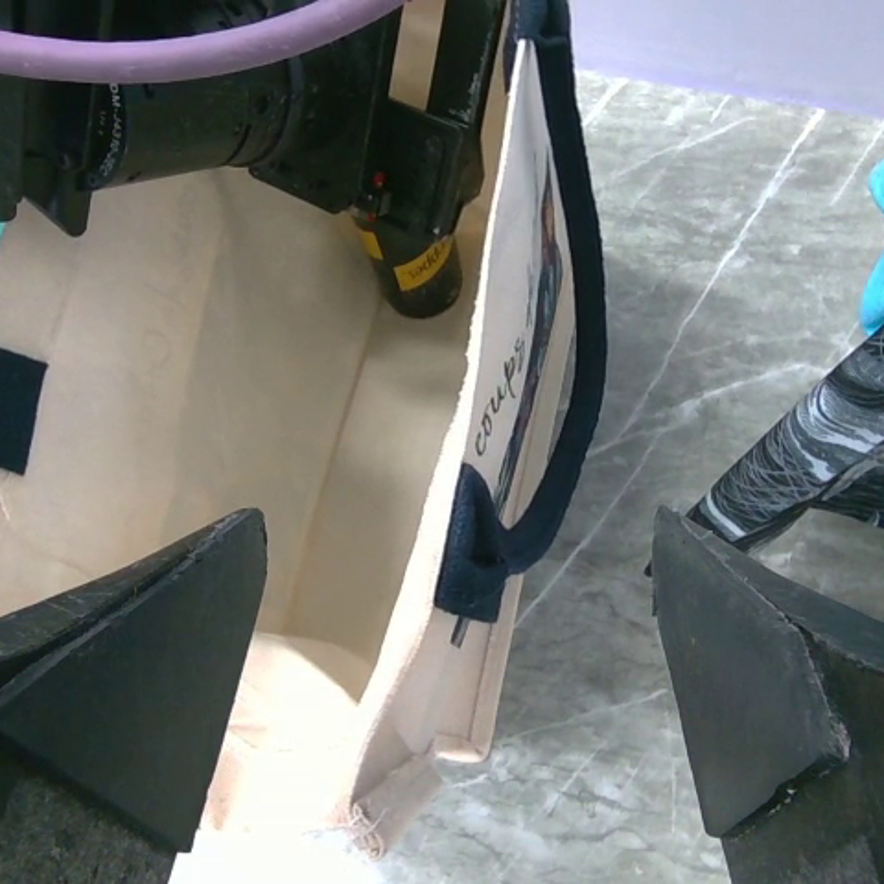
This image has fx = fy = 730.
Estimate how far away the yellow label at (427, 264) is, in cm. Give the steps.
Physical size ≈ 3.9 cm
Edges: (399, 283), (451, 249)
Size in the image = √((451 - 399)² + (283 - 249)²) = 62 px
Depth = focal length × physical size / size in the image = 730 × 3.9 / 62 = 45.9 cm
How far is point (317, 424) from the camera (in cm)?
45.3
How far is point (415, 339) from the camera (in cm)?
49.1
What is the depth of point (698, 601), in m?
0.115
